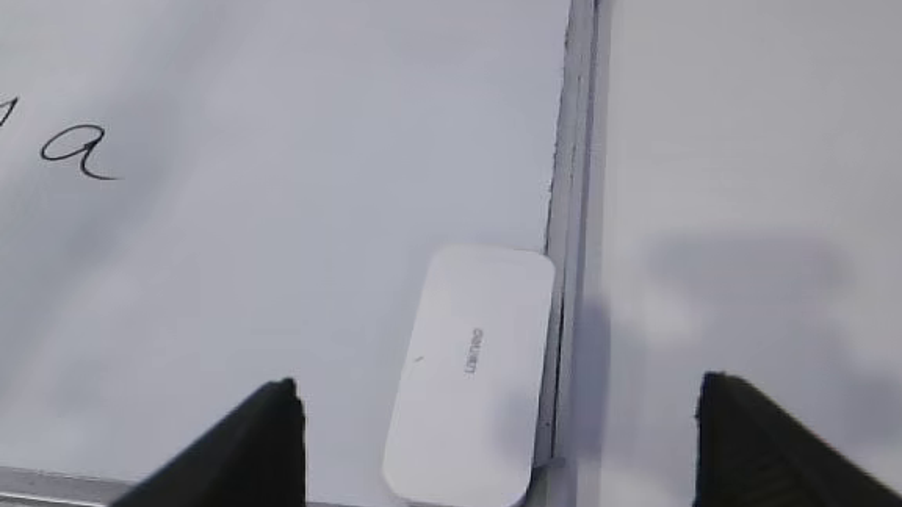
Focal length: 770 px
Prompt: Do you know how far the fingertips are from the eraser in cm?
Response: 21.2 cm

